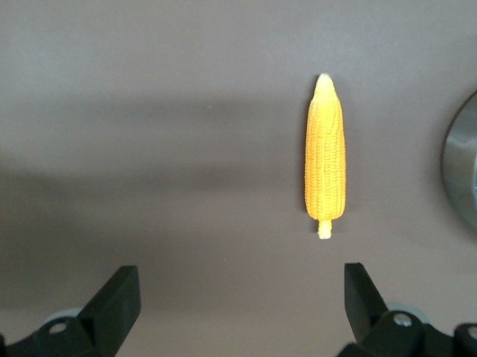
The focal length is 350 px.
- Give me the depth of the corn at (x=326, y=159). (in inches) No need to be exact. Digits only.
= 16
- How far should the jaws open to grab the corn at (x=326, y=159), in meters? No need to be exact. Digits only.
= 0.05
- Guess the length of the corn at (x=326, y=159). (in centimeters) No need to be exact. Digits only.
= 20
